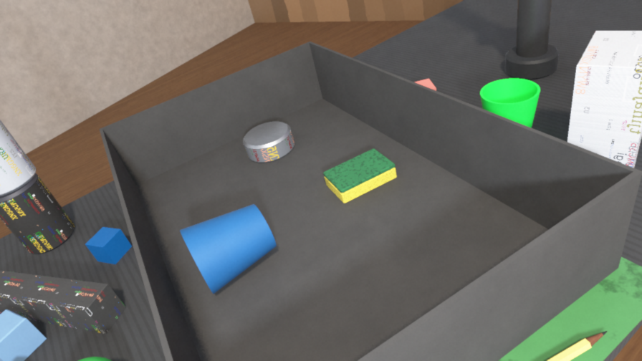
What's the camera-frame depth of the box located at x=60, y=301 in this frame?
Along the camera's viewing axis, the box located at x=60, y=301 is 51.3 centimeters out.
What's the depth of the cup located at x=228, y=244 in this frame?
Along the camera's viewing axis, the cup located at x=228, y=244 is 49.1 centimeters out.
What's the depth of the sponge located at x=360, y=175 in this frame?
Along the camera's viewing axis, the sponge located at x=360, y=175 is 61.0 centimeters out.
